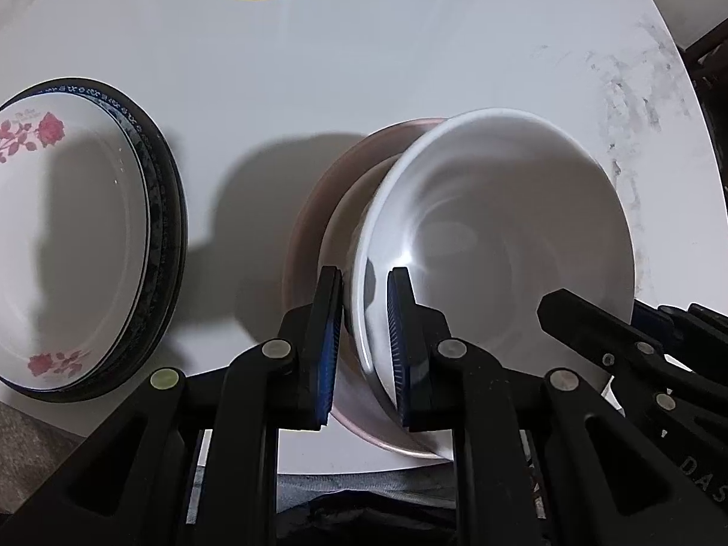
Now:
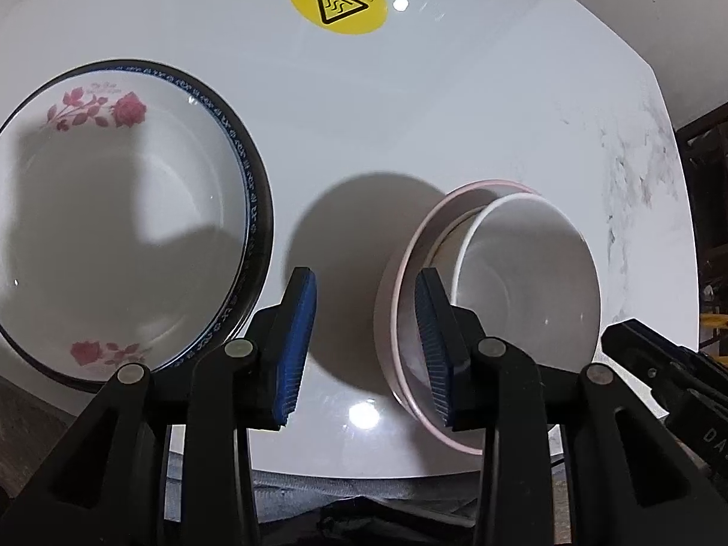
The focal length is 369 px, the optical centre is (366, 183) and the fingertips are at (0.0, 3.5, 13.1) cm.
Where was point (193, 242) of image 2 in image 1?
[115, 239]
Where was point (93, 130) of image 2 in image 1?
[26, 155]
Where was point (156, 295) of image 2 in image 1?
[92, 300]
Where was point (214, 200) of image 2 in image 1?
[126, 197]
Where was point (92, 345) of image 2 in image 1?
[45, 357]
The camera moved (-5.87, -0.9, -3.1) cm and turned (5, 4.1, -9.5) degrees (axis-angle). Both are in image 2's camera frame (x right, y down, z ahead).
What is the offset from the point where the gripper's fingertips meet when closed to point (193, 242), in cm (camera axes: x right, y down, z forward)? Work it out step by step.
Same point in image 1: (115, 239)
Lens distortion: too large to triangulate
Depth by eye ≈ 19.4 cm
Right of the camera ≈ -10.0 cm
Down from the camera ≈ 3.4 cm
From the fingertips = (right, down, depth) − fingertips = (-10.0, 3.4, 19.4) − (0.0, 3.5, 13.1) = (-10.0, -0.1, 6.3) cm
Between the fingers? no
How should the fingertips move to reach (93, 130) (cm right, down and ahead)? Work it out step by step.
Same point in image 1: (26, 155)
Lens distortion: too large to triangulate
Depth by eye ≈ 17.9 cm
Right of the camera ≈ -16.8 cm
Down from the camera ≈ -3.3 cm
From the fingertips = (right, down, depth) − fingertips = (-16.8, -3.3, 17.9) − (0.0, 3.5, 13.1) = (-16.8, -6.8, 4.8) cm
Between the fingers? no
